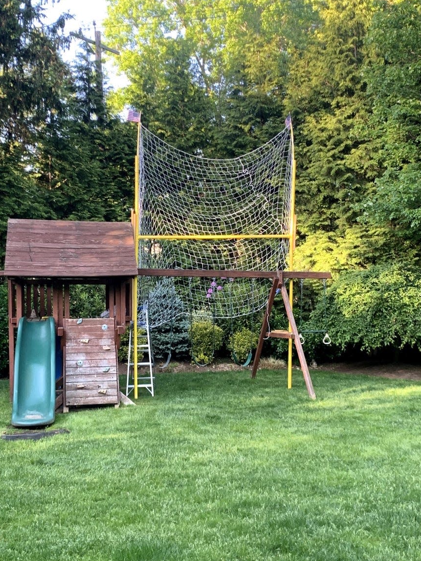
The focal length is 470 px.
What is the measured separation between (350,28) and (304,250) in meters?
5.72

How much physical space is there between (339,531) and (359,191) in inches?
397

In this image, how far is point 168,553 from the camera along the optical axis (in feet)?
8.21

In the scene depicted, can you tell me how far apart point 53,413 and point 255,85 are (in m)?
11.5

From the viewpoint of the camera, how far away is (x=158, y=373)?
30.4 feet

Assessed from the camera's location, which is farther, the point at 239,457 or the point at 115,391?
the point at 115,391

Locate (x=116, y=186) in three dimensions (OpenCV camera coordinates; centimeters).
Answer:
(-265, -263, 1333)

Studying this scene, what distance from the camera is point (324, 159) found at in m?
11.7

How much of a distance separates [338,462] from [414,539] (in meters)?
1.34

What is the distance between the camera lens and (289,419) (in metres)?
5.47

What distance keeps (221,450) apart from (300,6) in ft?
60.5

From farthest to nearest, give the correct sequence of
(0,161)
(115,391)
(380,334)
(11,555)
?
(0,161) > (380,334) > (115,391) > (11,555)

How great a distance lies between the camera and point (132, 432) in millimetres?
5001

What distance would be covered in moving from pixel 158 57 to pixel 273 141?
8863 mm

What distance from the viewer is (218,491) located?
3.34 meters

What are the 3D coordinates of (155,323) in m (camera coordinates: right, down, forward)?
(-1.04, 0.81, 8.96)

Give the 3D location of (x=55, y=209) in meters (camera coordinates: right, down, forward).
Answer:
(-4.08, -1.87, 12.55)

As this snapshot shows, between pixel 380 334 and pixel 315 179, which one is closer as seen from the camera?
pixel 380 334

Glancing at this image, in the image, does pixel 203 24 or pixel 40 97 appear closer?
pixel 40 97

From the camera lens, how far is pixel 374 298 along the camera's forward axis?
8.90 meters

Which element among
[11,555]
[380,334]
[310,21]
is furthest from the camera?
[310,21]

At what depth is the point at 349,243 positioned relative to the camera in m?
10.9

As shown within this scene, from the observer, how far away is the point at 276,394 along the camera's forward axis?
706 centimetres
